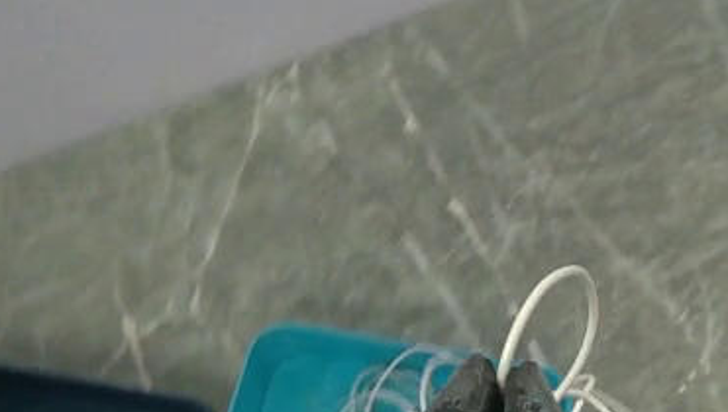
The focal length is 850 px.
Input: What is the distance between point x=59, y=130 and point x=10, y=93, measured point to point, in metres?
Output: 0.046 metres
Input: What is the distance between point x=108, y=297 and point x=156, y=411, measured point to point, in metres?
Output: 0.088 metres
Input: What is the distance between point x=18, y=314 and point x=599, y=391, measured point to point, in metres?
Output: 0.370 metres
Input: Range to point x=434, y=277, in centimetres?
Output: 55.4 centimetres
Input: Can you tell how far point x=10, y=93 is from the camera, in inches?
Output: 23.5 inches
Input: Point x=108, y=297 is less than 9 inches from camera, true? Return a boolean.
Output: false
